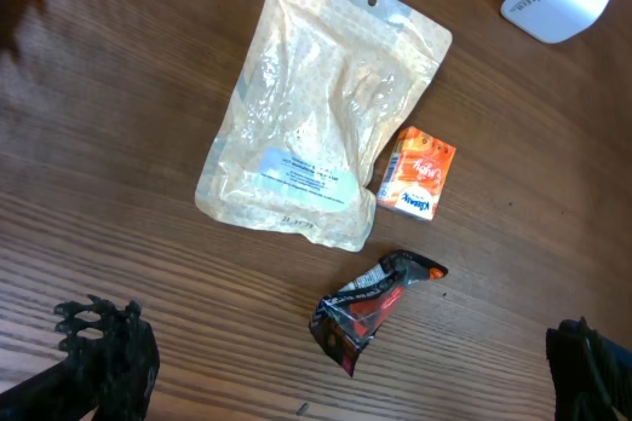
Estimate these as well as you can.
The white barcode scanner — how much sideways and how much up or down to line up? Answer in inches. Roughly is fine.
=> right by 8 inches; up by 3 inches
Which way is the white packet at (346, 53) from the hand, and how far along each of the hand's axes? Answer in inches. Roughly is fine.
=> left by 0 inches; up by 2 inches; forward by 11 inches
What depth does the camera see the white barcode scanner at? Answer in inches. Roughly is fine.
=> 15 inches
